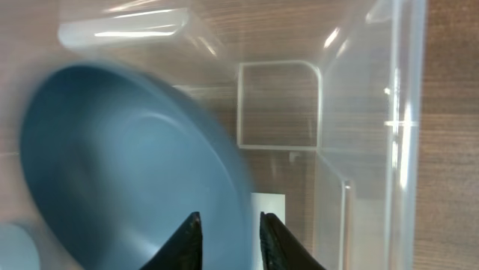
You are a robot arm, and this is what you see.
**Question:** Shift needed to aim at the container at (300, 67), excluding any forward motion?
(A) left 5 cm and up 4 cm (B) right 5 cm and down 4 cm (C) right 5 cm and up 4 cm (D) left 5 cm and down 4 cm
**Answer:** C

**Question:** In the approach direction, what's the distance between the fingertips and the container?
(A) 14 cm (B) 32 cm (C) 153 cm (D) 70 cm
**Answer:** A

